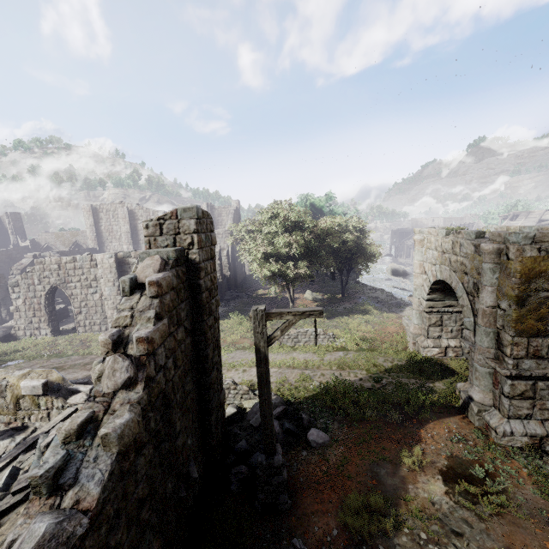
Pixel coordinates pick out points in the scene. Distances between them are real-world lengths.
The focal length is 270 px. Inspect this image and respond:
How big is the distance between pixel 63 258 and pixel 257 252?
1387 cm

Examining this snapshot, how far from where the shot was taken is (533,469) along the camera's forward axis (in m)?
6.85

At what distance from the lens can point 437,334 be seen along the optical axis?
13.2 meters

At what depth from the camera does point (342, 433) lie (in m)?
8.59

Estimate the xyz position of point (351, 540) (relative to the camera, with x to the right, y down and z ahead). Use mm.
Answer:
(1561, 5416, 5582)

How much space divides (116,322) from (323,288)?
100ft

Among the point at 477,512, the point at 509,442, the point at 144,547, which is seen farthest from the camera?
the point at 509,442

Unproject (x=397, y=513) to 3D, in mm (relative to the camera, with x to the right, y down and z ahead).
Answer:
(2677, 5195, 5969)

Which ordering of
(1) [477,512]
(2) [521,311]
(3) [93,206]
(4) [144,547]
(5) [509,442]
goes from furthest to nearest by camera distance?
(3) [93,206], (5) [509,442], (2) [521,311], (1) [477,512], (4) [144,547]

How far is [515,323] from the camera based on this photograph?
729cm

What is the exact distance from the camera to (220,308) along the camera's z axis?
25656 millimetres

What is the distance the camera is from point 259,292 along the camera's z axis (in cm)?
3369

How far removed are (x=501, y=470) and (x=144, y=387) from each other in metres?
8.79

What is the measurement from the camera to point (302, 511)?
629 cm

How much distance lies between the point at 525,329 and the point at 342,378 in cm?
643

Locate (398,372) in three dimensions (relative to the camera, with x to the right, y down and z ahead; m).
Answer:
(5.33, 4.22, 11.80)

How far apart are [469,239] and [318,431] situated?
806cm

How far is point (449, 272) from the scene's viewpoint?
10.5m

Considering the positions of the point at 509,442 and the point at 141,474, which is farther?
the point at 509,442

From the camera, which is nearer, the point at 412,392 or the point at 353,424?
the point at 353,424

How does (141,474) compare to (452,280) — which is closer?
(141,474)

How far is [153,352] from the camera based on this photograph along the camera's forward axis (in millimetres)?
4676

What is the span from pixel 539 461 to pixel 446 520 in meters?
3.60
